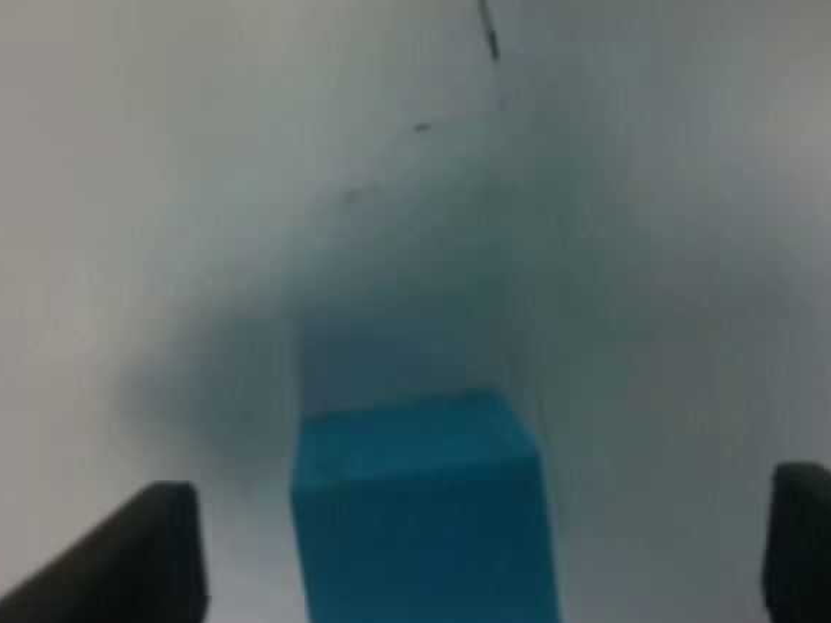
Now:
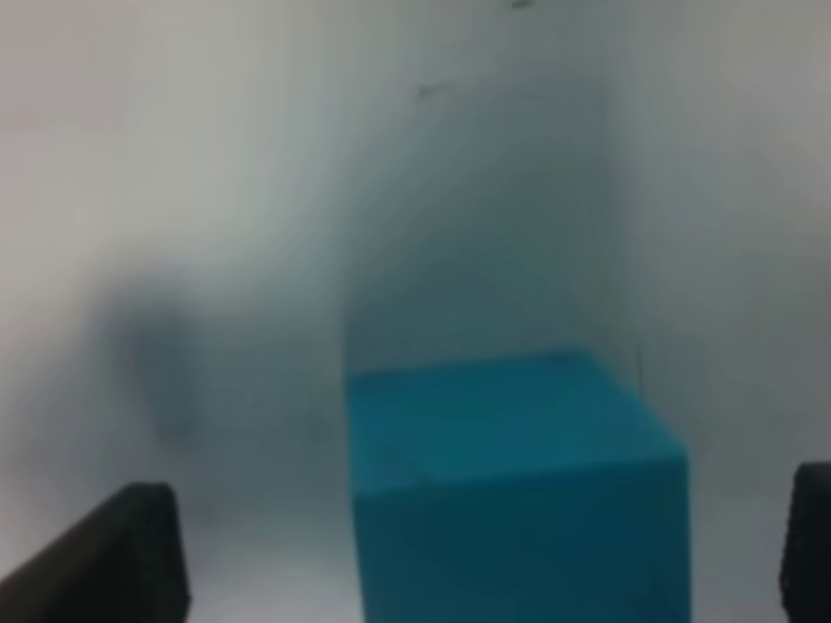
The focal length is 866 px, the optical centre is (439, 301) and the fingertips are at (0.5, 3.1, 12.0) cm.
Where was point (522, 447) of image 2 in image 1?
[423, 457]
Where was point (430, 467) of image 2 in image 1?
[352, 472]
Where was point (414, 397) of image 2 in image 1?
[352, 429]
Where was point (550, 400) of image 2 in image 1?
[455, 427]
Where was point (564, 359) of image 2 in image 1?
[477, 401]
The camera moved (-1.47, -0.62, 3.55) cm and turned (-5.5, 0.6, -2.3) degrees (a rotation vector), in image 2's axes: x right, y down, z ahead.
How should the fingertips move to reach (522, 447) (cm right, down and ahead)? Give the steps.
In image 1: (423, 457)
Lens distortion: small
Corrected for the turn = (423, 457) rotated by (5.5, -0.6, 2.3) degrees = (410, 371)
Parallax in x = 410 - 522 = -112 px
Pixels from centre = 410 - 439 = -29 px
Depth = (focal length · move right - pixels from centre · move ahead) / parallax = (866 · (-1.47) - (-29) · 3.55) / (-112) = (-1273.02 - (-102.95)) / (-112) = -1170.07 / (-112) = 10.4 cm
Right of the camera = (x - centre x) · depth / focal length = (522 - 439) · 10.4 / 866 = 1.0 cm
Down from the camera = (y - centre y) · depth / focal length = (447 - 301) · 10.4 / 866 = 1.8 cm
Offset = (right, down, depth) - fingertips = (1.0, 1.8, 10.4) - (0.5, 3.1, 12.0) = (0.5, -1.3, -1.6) cm
Between the fingers? no
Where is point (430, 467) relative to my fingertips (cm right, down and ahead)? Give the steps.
In image 1: (352, 472)
Lens distortion: small
Corrected for the turn = (352, 472) rotated by (5.5, -0.6, 2.3) degrees = (339, 383)
Parallax in x = 339 - 430 = -91 px
Pixels from centre = 339 - 439 = -100 px
Depth = (focal length · move right - pixels from centre · move ahead) / parallax = (866 · (-1.47) - (-100) · 3.55) / (-91) = (-1273.02 - (-355)) / (-91) = -918.02 / (-91) = 10.1 cm
Right of the camera = (x - centre x) · depth / focal length = (430 - 439) · 10.1 / 866 = -0.1 cm
Down from the camera = (y - centre y) · depth / focal length = (467 - 301) · 10.1 / 866 = 1.9 cm
Offset = (right, down, depth) - fingertips = (-0.1, 1.9, 10.1) - (0.5, 3.1, 12.0) = (-0.6, -1.2, -1.9) cm
Between the fingers? maybe
